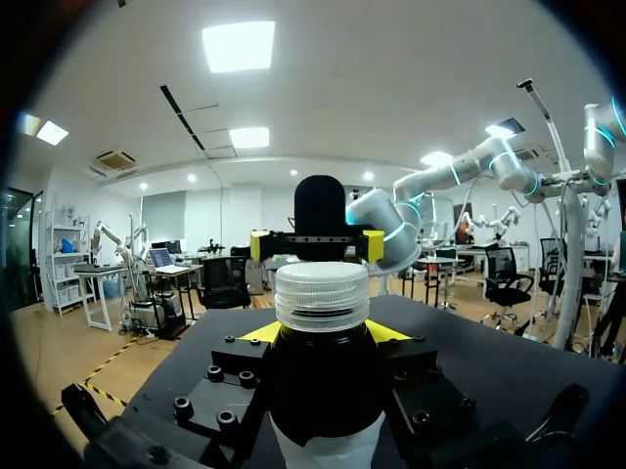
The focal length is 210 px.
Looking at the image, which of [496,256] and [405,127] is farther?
[405,127]

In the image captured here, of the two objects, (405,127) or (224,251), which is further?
(224,251)

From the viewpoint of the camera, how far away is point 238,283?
1.899 metres

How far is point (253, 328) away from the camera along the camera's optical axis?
18.49 inches

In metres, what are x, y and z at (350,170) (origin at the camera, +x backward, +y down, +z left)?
(-3.656, -1.321, -0.561)

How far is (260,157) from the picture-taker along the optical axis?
2.962 meters

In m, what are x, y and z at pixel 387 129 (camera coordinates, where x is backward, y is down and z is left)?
(-2.351, -1.487, -0.891)

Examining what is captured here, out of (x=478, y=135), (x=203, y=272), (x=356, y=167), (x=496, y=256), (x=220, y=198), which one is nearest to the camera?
(x=203, y=272)

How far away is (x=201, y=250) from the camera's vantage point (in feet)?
10.472

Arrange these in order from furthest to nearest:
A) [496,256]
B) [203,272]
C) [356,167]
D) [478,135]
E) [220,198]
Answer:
[220,198], [356,167], [478,135], [496,256], [203,272]

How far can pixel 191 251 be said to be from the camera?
3.689m

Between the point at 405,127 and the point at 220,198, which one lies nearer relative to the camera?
the point at 405,127

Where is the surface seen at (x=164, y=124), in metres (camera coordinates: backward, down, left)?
(-1.591, -1.355, 1.792)

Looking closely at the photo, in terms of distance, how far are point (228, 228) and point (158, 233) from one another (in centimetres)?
169.4

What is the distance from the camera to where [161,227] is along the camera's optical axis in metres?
3.521

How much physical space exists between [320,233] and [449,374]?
0.971ft

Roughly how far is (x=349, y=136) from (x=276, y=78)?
143.0cm

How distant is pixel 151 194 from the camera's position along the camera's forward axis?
3447 millimetres

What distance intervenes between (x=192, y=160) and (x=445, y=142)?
157.50 inches

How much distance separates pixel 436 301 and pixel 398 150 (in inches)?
92.92

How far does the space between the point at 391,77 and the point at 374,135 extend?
1.171 metres

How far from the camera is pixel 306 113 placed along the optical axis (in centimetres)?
201.0

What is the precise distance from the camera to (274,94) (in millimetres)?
1610
